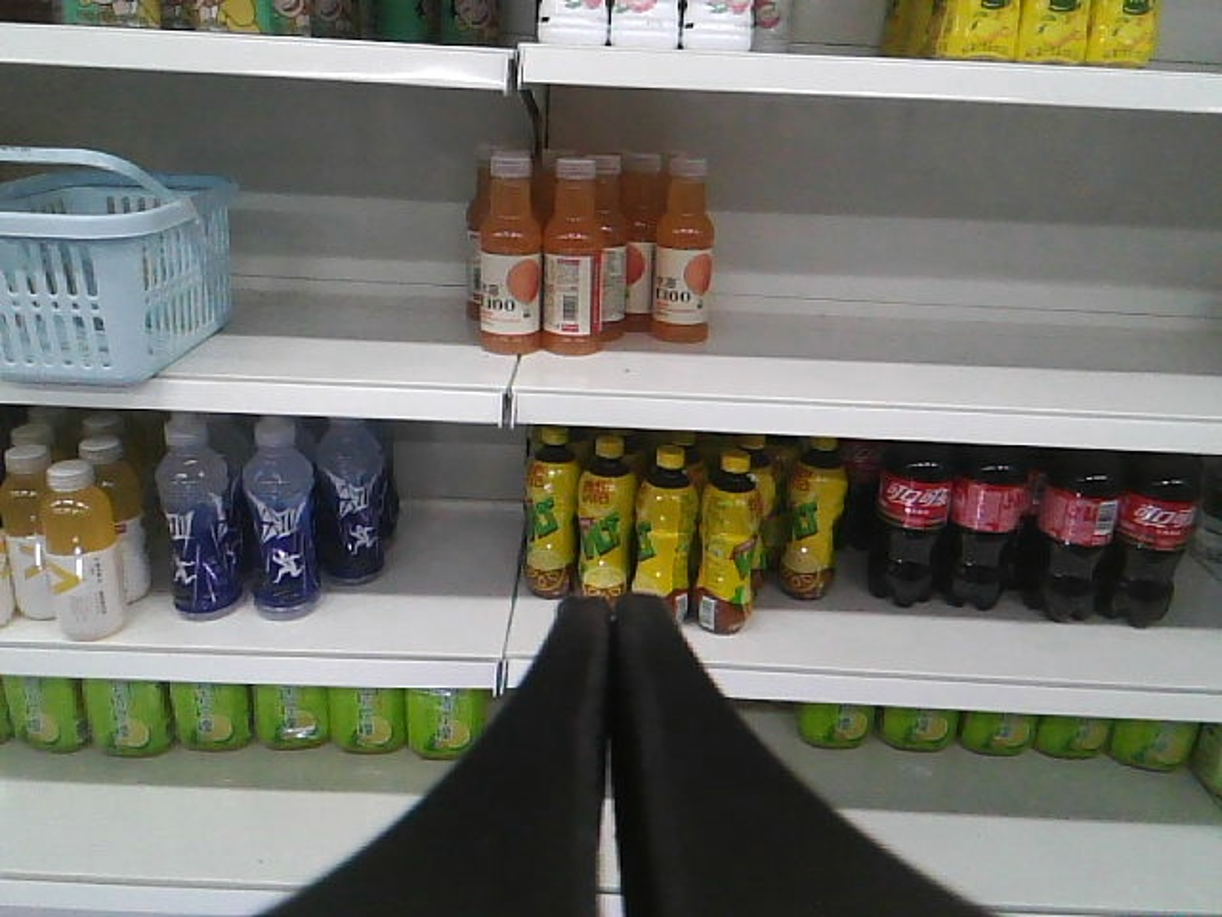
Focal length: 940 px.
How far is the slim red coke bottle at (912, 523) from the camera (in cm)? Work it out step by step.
Actual size ~ 7.3 cm
Opposite edges: (876, 519), (942, 528)
Size in pixels = sqrt((942 - 876)**2 + (528 - 519)**2) = 67 px
Depth = focal length * actual size / size in pixels = 940 * 7.3 / 67 = 102.4 cm
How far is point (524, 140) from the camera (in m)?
1.15
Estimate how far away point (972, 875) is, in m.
1.07
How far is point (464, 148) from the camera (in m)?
1.15
